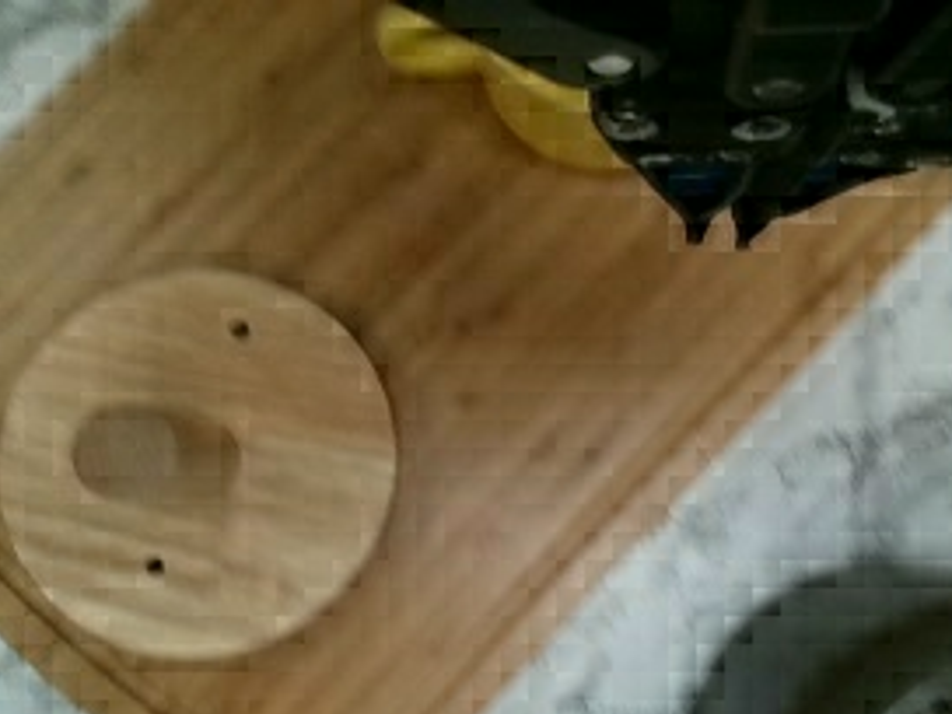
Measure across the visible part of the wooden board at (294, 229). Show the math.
Physical span: about 28.3 cm
Endpoints: (106, 55), (632, 543)
Span in pixels = sqrt((632 - 106)^2 + (543 - 55)^2) = 718 px
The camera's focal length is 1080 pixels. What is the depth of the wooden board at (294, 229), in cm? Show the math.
Depth = focal length * physical span / span in pixels = 1080 * 28.3 / 718 = 42.6 cm
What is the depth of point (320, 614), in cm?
40.2
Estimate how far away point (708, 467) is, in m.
0.412
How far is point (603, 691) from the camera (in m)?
0.417
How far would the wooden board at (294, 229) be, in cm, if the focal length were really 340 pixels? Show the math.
Depth = focal length * physical span / span in pixels = 340 * 28.3 / 718 = 13.4 cm
